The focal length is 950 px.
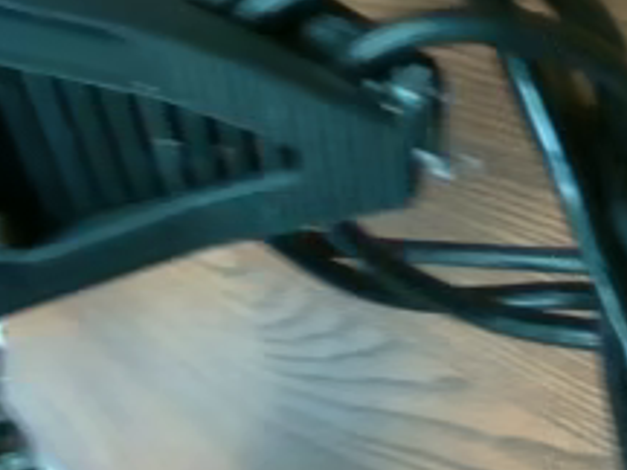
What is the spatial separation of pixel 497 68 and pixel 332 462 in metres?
0.212

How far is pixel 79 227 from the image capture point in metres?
0.139

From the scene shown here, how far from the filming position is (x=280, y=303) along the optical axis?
47.9cm

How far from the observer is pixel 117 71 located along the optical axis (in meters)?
0.116

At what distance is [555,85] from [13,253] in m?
0.080

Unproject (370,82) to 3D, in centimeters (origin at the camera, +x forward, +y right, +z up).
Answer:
(11.7, 0.7, 1.9)

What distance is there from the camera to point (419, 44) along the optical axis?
11.5 cm

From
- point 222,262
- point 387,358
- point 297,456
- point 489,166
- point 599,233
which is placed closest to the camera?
point 599,233

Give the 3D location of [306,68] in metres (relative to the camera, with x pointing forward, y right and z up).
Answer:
(0.115, 0.000, 0.020)

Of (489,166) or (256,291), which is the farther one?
(256,291)

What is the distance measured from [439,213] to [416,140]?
0.255 m

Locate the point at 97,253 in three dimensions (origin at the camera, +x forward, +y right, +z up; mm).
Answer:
(138, -30, -3)

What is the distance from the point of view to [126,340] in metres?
0.658

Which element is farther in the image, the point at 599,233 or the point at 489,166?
the point at 489,166

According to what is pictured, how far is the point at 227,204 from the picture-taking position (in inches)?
5.04

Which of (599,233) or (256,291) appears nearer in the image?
(599,233)

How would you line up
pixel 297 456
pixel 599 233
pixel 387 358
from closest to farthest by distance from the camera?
pixel 599 233 < pixel 387 358 < pixel 297 456

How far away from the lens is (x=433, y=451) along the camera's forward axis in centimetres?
38.4

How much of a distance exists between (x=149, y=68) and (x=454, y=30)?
3.6 cm

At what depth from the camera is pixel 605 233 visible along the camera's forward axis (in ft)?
0.373

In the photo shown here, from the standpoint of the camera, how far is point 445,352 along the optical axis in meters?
0.372

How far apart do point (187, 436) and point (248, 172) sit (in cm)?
48.3

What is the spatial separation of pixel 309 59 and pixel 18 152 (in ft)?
0.143
